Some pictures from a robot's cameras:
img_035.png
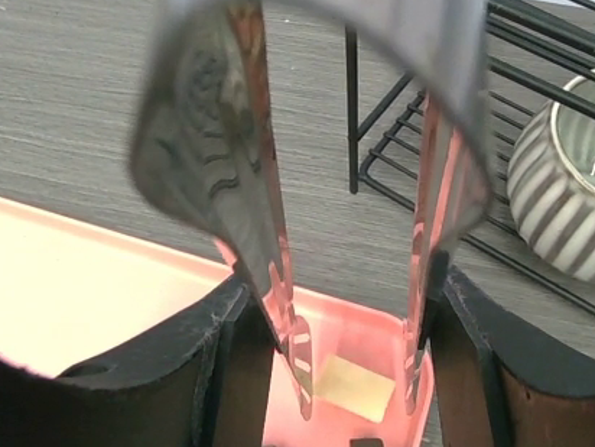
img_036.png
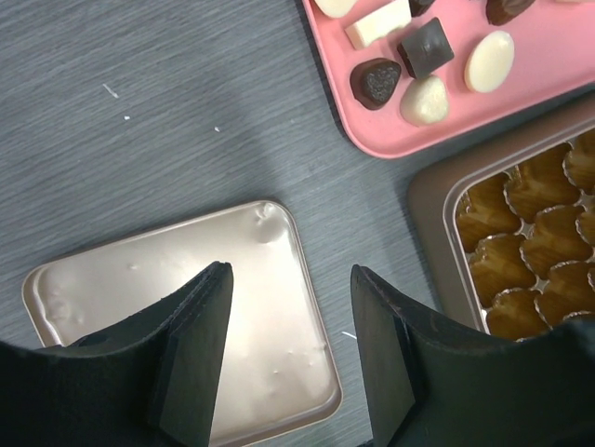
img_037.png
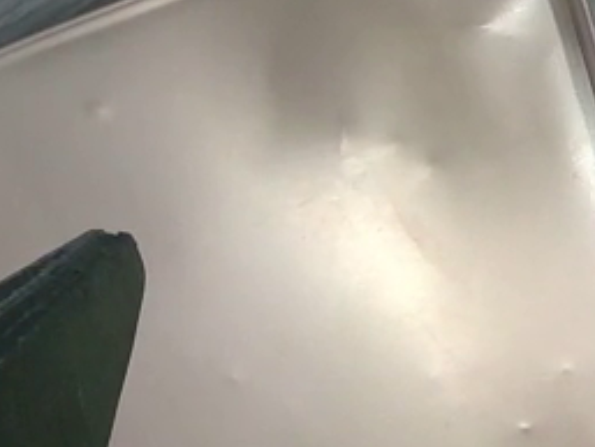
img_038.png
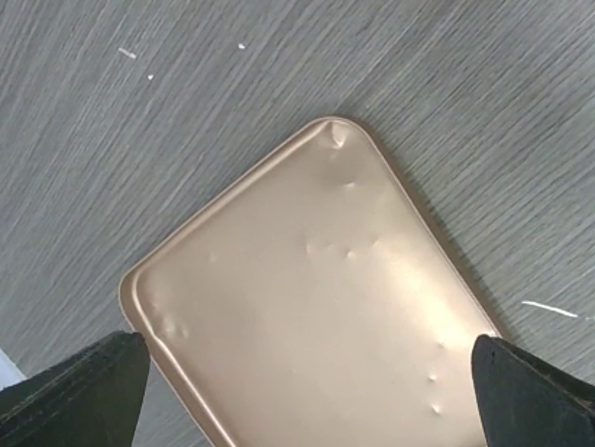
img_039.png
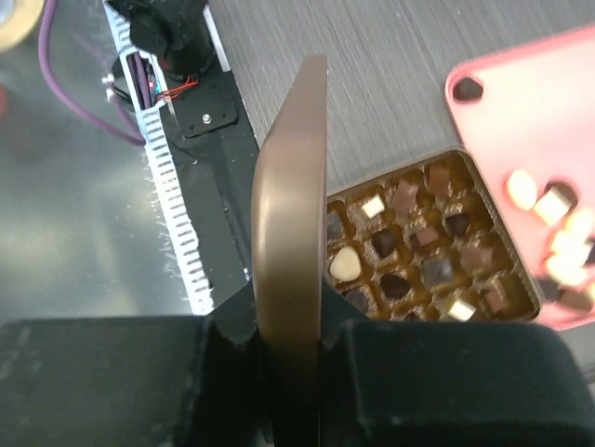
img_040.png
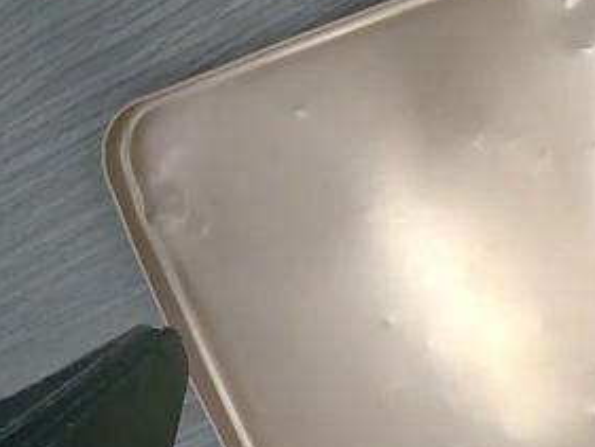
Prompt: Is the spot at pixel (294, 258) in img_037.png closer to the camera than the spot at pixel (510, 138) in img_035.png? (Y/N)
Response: Y

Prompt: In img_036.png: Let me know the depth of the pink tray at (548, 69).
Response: 25.2 centimetres

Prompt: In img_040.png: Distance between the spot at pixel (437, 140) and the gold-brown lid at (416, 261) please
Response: 4.2 centimetres

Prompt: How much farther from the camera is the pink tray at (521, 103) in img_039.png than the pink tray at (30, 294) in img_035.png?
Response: 8.9 centimetres

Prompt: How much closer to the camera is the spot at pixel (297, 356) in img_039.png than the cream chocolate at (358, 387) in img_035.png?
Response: 20.8 centimetres

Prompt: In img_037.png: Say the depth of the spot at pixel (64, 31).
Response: 21.6 centimetres

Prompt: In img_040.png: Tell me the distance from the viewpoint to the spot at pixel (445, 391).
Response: 28.9 centimetres

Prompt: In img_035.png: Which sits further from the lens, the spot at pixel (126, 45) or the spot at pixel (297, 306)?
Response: the spot at pixel (126, 45)

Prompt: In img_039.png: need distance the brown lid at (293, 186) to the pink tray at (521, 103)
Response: 45.7 centimetres

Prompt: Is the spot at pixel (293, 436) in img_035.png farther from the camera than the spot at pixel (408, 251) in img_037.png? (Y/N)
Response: Y

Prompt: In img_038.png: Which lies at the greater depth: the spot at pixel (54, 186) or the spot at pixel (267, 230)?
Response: the spot at pixel (54, 186)

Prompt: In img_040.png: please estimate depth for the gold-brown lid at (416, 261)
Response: 27.9 centimetres

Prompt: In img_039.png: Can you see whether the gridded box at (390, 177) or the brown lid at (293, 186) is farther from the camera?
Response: the gridded box

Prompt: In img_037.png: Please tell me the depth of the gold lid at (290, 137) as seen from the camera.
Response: 21.7 centimetres

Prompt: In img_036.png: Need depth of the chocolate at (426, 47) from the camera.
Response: 22.2 centimetres

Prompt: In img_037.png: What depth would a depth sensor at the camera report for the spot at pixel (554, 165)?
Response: 20.8 centimetres

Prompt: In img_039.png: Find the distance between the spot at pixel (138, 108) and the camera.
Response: 44.5 centimetres

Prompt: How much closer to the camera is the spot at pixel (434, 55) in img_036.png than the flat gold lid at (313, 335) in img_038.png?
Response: 7.7 centimetres

